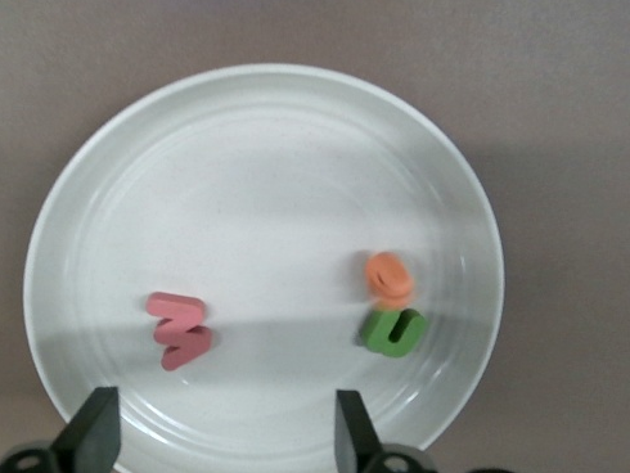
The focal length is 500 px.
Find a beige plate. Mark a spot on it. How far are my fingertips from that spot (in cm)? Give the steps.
Where the fingertips would meet: pixel (230, 411), depth ≈ 16.4 cm
Beige plate: pixel (235, 178), depth ≈ 21.0 cm
Forward = object depth − fingertip depth = 21.0 − 16.4 = 4.6 cm
Right of the fingertips ≈ -0.1 cm
Down from the fingertips ≈ -8.2 cm
Total distance = √(forward² + right² + down²) = √(4.6² + (-0.1)² + (-8.2)²) = 9.4 cm
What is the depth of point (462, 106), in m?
0.216
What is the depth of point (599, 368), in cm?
25.5
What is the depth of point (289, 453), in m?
0.241
